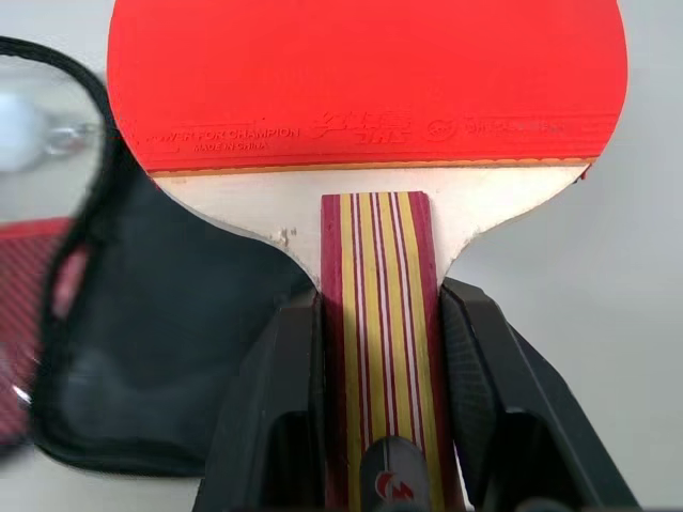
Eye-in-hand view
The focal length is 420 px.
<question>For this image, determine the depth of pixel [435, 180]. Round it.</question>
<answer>4 in</answer>
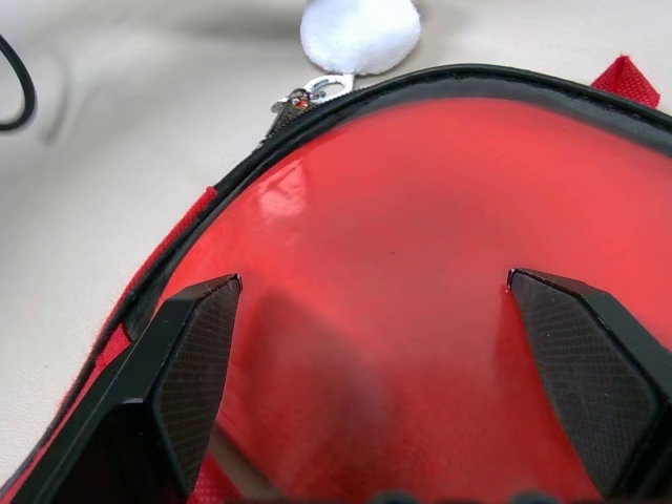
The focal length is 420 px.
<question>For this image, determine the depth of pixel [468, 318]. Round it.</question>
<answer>4 in</answer>
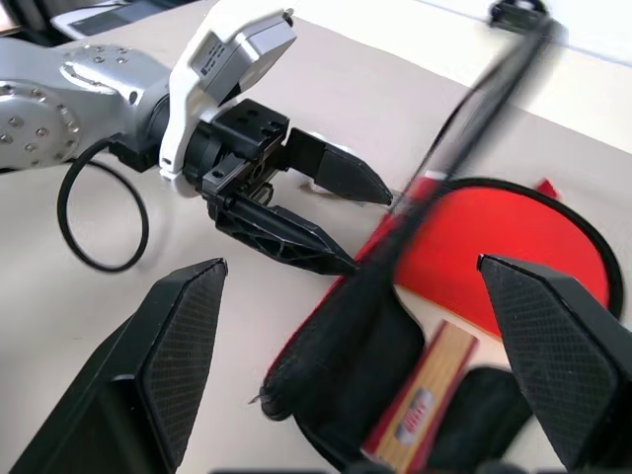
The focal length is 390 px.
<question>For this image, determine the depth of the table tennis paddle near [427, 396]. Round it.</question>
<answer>9 in</answer>
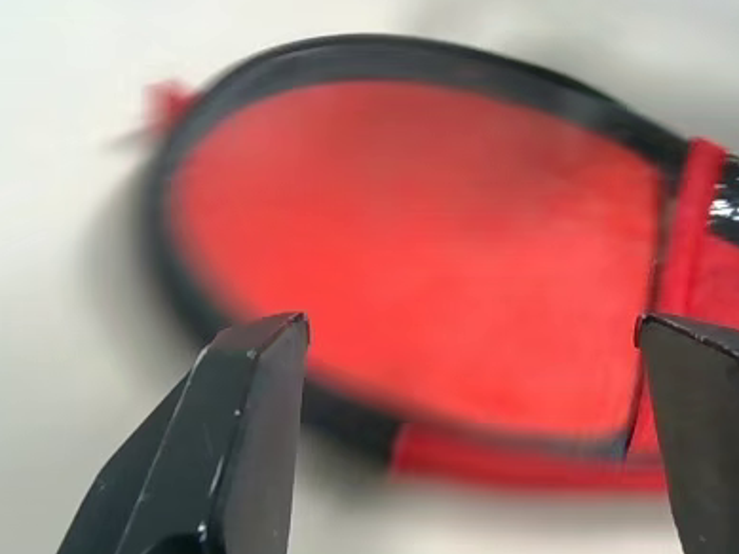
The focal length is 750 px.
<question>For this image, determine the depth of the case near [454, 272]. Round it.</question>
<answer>8 in</answer>
